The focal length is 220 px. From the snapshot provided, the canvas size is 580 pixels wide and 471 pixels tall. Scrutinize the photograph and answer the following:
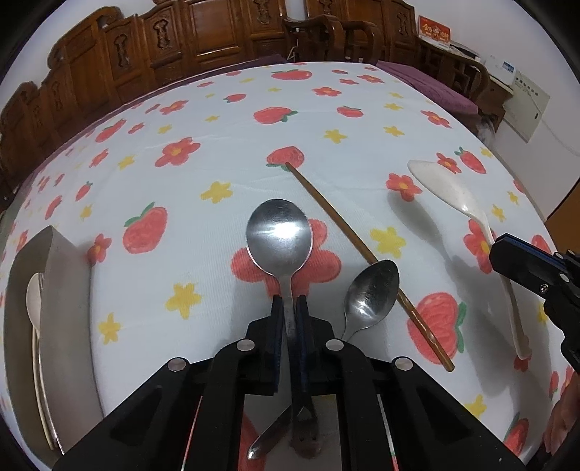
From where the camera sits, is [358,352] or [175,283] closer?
[358,352]

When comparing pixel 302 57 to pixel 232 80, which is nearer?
pixel 232 80

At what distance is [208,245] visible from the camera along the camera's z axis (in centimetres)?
15.3

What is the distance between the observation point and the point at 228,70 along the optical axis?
0.693 meters

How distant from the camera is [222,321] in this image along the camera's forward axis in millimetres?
126

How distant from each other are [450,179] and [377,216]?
0.068 m

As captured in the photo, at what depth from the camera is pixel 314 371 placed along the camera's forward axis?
69 millimetres

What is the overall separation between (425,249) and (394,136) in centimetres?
15.4

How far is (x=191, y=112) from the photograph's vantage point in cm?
26.9

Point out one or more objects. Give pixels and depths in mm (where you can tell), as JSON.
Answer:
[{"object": "big steel spoon", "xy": [279, 237], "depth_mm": 136}, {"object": "grey tray", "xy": [67, 290]}, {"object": "flowered tablecloth", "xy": [225, 145], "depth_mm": 213}, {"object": "smaller steel spoon", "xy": [372, 290], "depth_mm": 119}]

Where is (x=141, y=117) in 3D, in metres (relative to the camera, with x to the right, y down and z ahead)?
(-0.274, -0.239, 0.294)

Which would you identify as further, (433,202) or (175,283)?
(433,202)

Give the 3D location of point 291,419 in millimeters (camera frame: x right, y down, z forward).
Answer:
(1, 95, 95)

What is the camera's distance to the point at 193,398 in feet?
0.195

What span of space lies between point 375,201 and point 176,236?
0.525 ft

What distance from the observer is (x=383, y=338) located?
0.117 metres

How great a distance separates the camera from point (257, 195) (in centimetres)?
17.5

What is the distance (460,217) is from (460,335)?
0.109 metres
